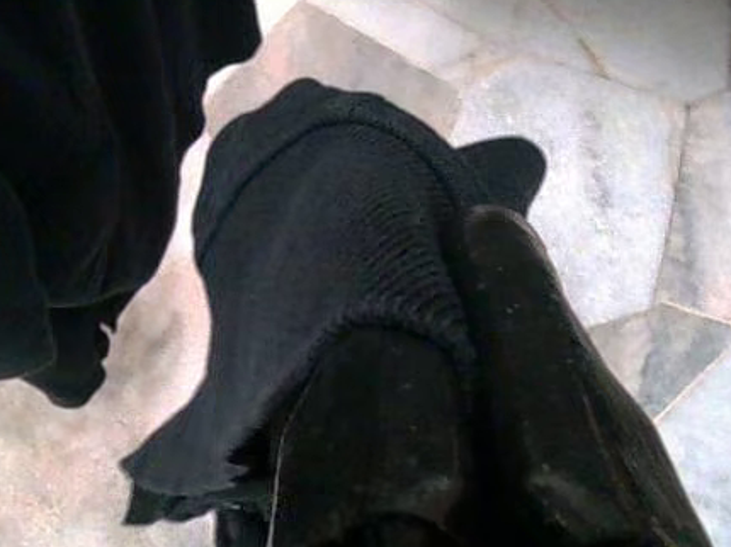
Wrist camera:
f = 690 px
Query: Which has the larger depth value, the spot at pixel <495, 333> or the spot at pixel <50, 532>?
A: the spot at pixel <495, 333>
B: the spot at pixel <50, 532>
Result: B
Query: Which has the larger depth value, the spot at pixel <626, 75> or the spot at pixel <135, 398>?
A: the spot at pixel <626, 75>
B: the spot at pixel <135, 398>
Result: A
Query: Taking 200 cm as the threshold, is the spot at pixel <694, 116> beyond it from the camera?
A: No
B: Yes
Result: A
Query: please estimate depth for the spot at pixel <682, 284>
A: 546 cm
B: 76 cm
C: 283 cm
D: 147 cm
Result: B
Query: Range to the spot at pixel <663, 191>?
A: 80 cm
B: 54 cm
C: 171 cm
D: 117 cm
Result: A
Query: Estimate the true distance between the spot at pixel <135, 398> and the spot at pixel <626, 75>.
A: 66 cm
B: 137 cm
C: 32 cm
Result: A
